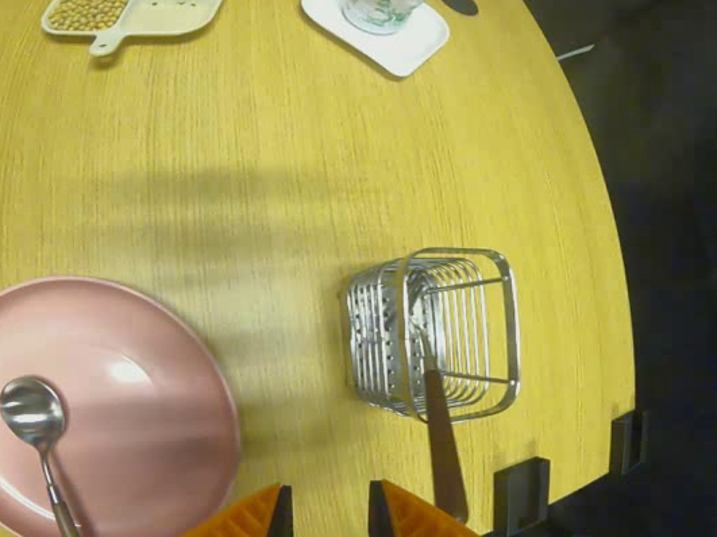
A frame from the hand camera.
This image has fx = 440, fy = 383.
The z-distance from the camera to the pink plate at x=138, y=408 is 9 inches.
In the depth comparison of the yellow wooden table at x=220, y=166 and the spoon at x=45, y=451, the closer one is the spoon.
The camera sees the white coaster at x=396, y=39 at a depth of 15 inches.
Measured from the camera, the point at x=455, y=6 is 18 inches away.
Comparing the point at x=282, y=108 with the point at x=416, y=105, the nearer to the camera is the point at x=282, y=108.
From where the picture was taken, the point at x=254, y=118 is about 13 inches away.
